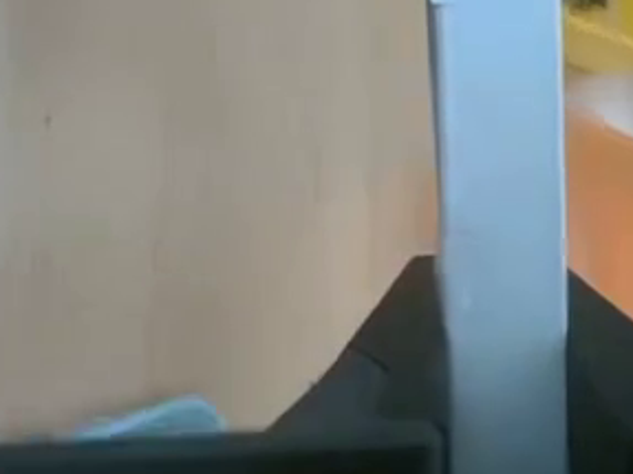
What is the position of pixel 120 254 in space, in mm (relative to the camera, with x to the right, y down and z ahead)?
(-60, 5, 240)

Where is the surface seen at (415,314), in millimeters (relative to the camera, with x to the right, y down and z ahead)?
(11, 9, 80)

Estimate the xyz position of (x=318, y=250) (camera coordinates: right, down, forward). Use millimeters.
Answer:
(2, 5, 287)

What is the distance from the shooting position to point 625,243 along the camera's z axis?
1.399 feet

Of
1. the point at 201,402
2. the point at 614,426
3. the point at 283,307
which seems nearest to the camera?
the point at 614,426

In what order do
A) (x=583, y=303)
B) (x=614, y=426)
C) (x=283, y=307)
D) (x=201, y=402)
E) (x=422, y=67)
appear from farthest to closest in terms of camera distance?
(x=422, y=67), (x=283, y=307), (x=201, y=402), (x=583, y=303), (x=614, y=426)

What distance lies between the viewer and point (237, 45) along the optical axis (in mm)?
276

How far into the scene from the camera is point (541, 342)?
7.5 cm

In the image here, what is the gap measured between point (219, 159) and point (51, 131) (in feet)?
0.187

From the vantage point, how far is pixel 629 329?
0.075 m

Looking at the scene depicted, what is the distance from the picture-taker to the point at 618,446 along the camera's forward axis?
2.33 inches

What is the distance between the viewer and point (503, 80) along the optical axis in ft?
0.247

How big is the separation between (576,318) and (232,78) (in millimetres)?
216

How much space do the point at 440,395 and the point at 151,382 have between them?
0.622ft

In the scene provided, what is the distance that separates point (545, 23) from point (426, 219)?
0.829 ft

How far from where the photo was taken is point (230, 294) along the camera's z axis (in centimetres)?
26.2

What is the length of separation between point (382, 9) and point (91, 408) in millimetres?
207

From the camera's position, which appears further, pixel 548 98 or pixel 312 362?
pixel 312 362

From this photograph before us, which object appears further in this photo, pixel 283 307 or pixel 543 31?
pixel 283 307

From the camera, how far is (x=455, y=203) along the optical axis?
0.252 ft

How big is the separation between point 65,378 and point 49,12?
0.112m

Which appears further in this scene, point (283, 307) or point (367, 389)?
point (283, 307)

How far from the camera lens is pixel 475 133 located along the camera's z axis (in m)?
0.076
